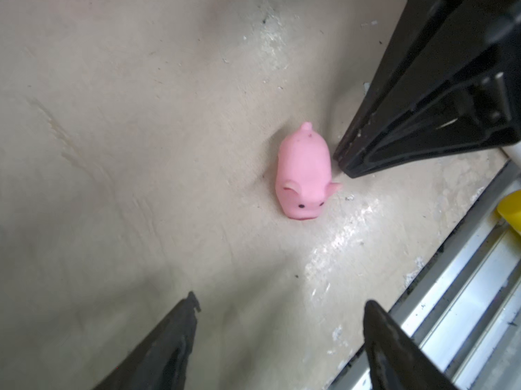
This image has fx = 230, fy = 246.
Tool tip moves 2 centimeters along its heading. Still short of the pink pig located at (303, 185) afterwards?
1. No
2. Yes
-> 2
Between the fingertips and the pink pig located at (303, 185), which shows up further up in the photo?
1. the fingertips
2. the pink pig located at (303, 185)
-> 2
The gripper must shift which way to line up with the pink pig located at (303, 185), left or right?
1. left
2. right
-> 2
